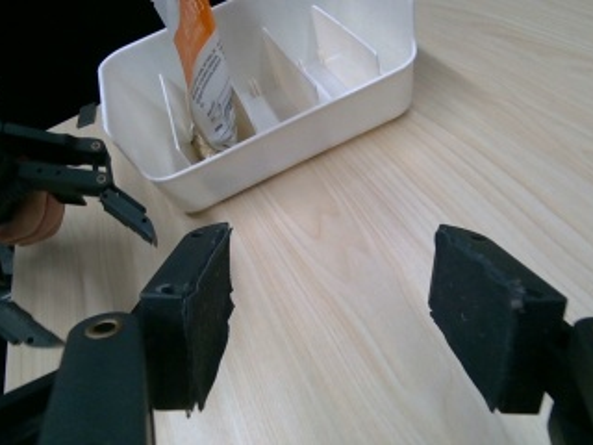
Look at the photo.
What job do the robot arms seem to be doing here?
Packing or unpacking a divided bin

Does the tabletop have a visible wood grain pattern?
Yes, it does.

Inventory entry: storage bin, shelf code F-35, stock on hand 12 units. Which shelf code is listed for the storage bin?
F-35

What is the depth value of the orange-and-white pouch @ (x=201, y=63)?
28.1 centimeters

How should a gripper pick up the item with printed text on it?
Grip it gently and keep it upright so the soft packaging isn't crushed or torn.

